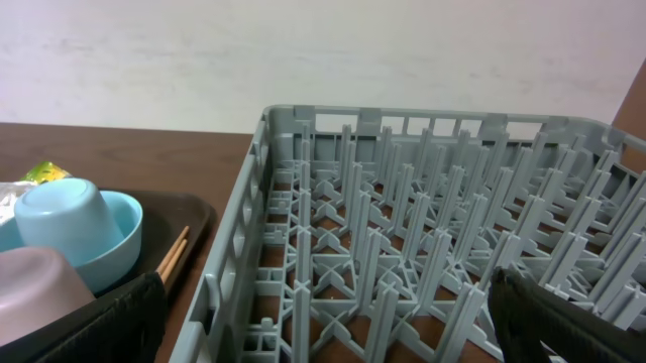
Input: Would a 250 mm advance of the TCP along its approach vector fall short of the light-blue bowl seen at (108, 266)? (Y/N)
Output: N
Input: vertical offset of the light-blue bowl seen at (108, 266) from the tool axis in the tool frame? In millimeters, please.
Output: down by 114 mm
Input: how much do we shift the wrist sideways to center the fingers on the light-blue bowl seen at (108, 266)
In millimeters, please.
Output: left by 184 mm
